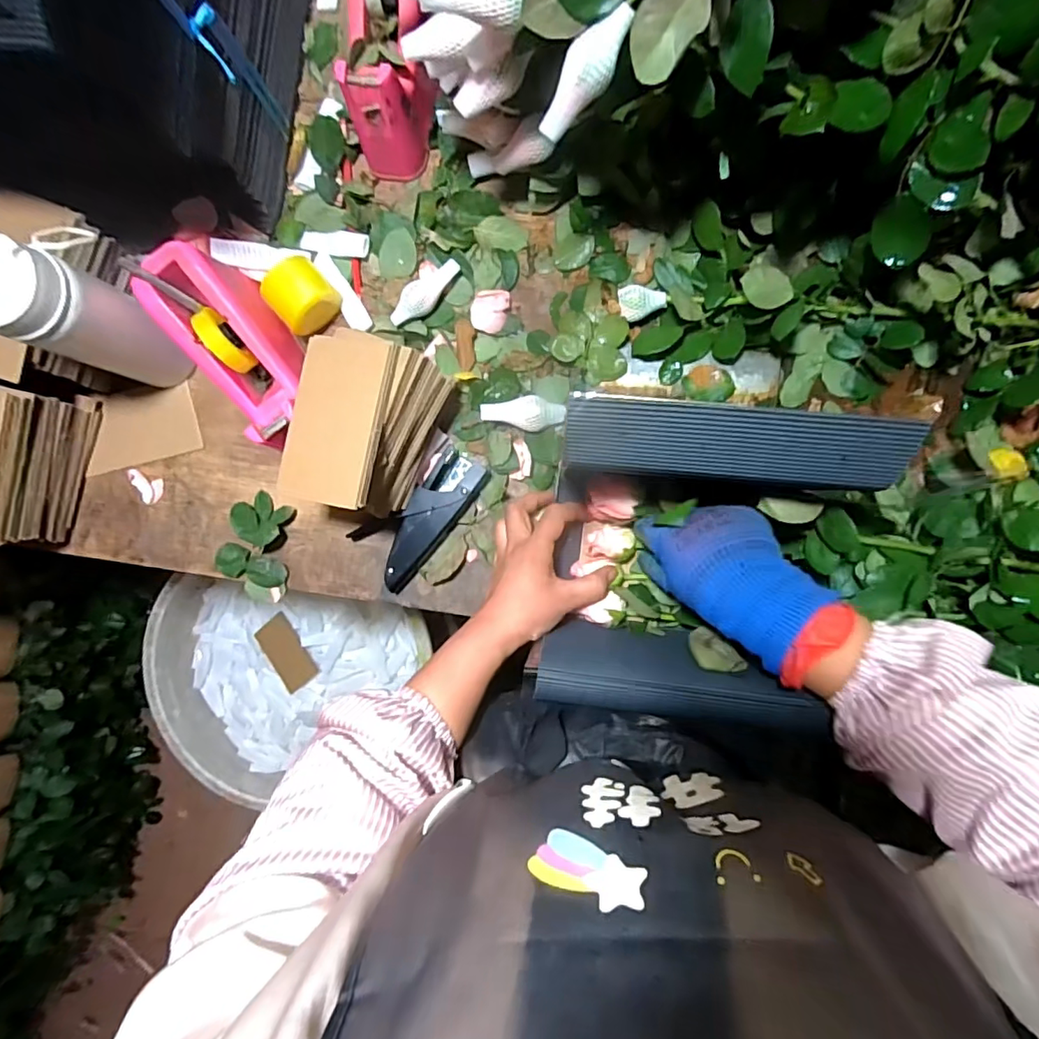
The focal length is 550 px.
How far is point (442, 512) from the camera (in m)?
0.531
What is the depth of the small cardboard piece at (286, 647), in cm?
103.7
